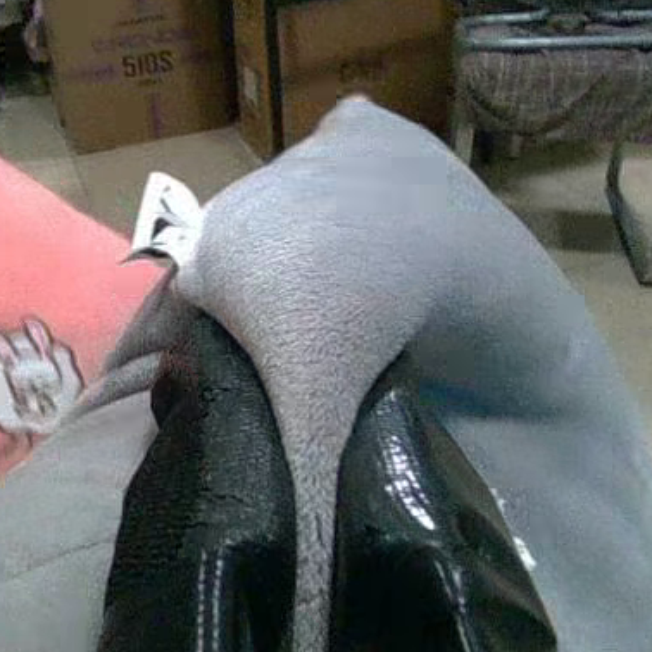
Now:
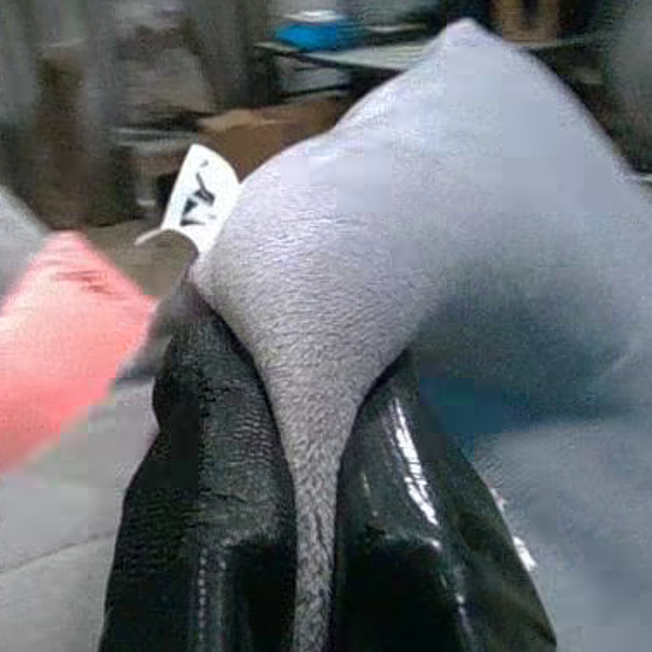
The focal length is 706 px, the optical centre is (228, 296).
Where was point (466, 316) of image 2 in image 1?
on the gripper
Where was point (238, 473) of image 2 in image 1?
on the gripper
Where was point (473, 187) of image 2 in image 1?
moved
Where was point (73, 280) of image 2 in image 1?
out of view
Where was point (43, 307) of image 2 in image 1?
out of view
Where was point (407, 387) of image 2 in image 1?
on the gripper
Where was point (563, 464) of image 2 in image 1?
moved
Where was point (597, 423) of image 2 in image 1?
moved
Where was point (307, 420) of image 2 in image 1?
moved
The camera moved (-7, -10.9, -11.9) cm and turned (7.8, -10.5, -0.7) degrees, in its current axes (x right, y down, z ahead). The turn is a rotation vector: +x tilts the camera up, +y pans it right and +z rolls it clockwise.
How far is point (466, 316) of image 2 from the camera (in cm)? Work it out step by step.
Match in image 1: it moves with the camera, so can't triangulate
Estimated depth ≈ 8.7 cm
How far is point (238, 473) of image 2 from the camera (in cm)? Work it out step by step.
Match in image 1: it moves with the camera, so can't triangulate
Estimated depth ≈ 6.1 cm
